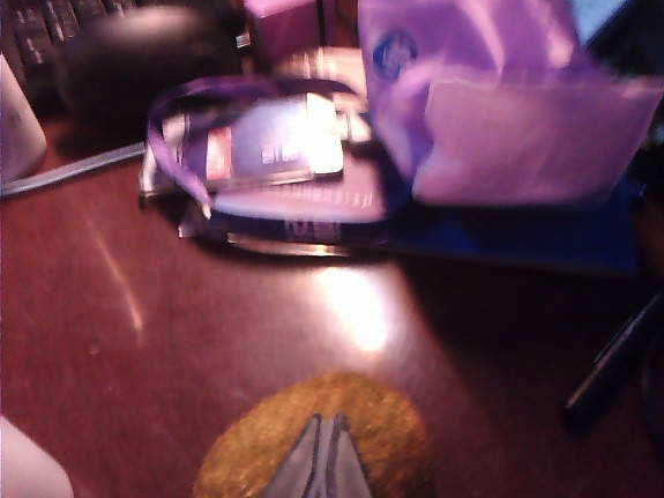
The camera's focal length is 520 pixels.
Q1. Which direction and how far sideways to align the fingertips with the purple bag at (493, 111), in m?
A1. right by 0.050 m

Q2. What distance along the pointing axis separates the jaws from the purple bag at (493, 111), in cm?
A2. 12.7 cm

